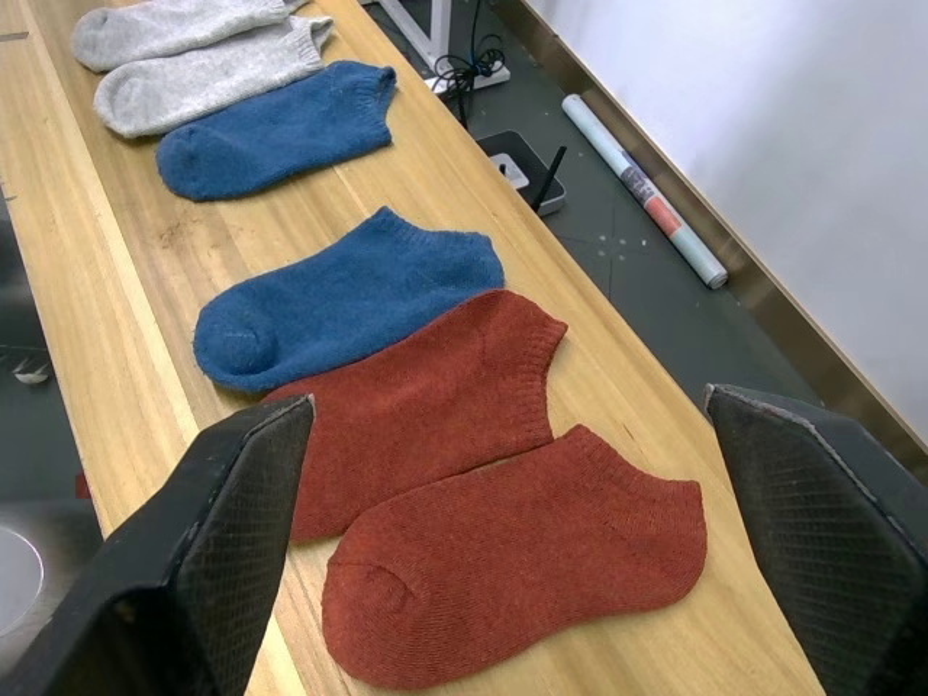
[INFO] length estimate for the blue sock at x=324, y=312: 7 in
[INFO] the light grey sock at x=147, y=97 range from camera: 16 in
